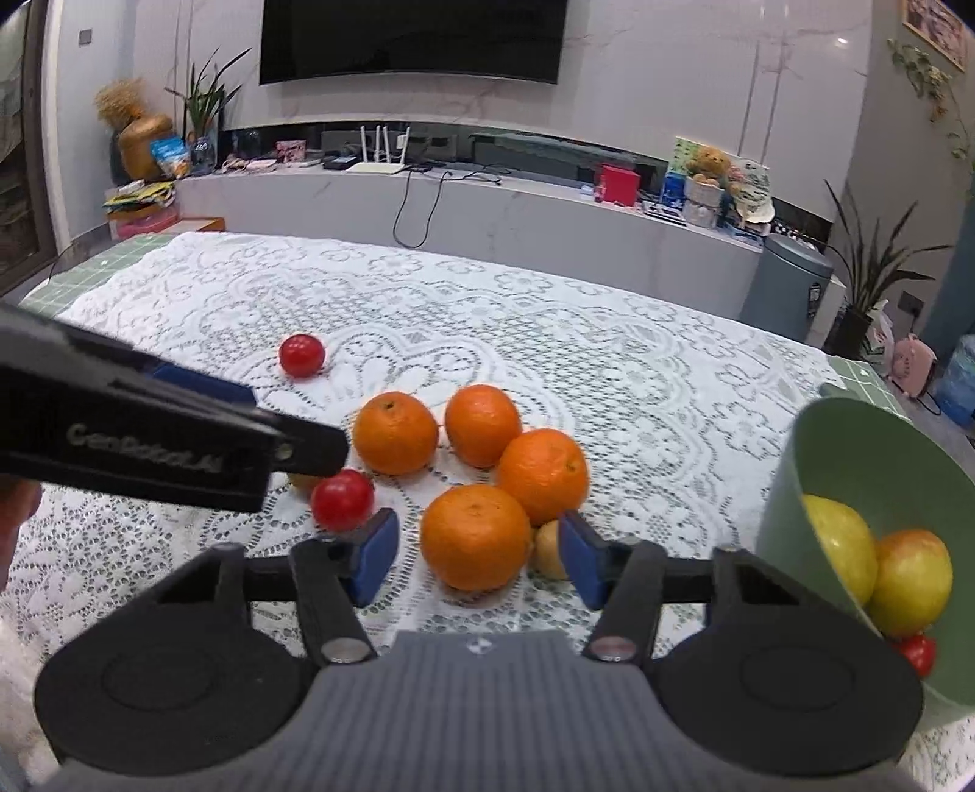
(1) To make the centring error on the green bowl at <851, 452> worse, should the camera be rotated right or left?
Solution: left
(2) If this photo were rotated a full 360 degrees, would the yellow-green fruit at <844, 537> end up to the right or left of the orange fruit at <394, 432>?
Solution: right
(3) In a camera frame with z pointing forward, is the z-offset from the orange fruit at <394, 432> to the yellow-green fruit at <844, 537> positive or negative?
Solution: negative
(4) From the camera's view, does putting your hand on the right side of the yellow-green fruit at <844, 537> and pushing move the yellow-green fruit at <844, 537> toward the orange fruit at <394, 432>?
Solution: yes
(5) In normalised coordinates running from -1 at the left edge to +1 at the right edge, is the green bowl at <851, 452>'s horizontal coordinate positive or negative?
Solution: positive
